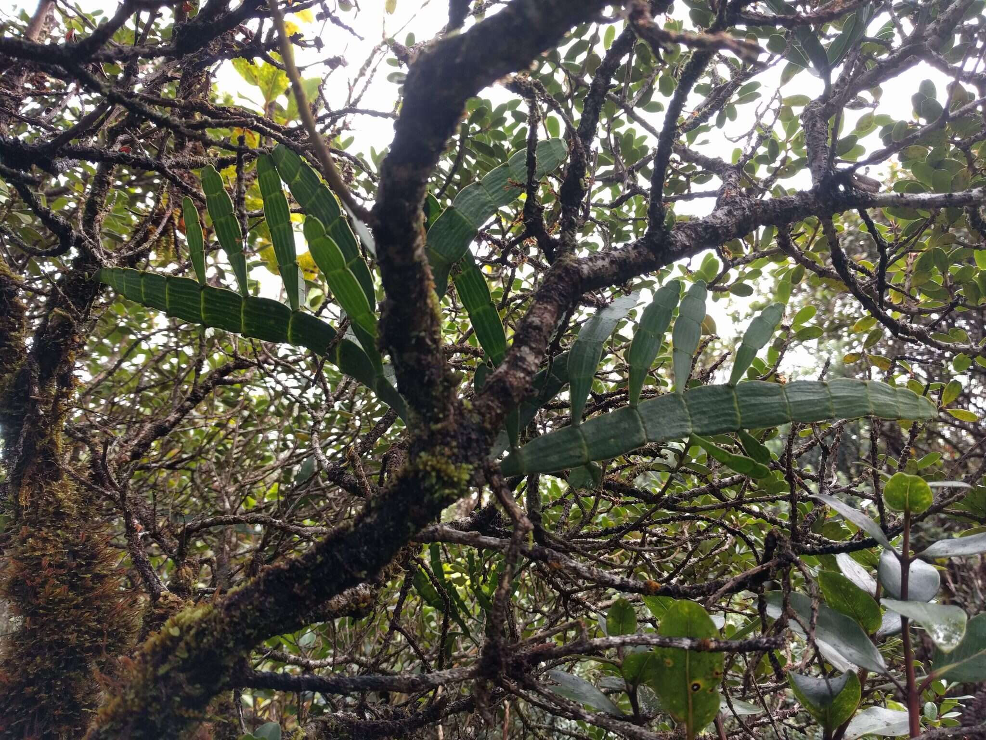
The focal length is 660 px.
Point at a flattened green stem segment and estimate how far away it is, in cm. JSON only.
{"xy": [713, 416], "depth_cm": 27.8}
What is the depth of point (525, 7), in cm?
19.8
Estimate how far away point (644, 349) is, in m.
0.298
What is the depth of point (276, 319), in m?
0.288
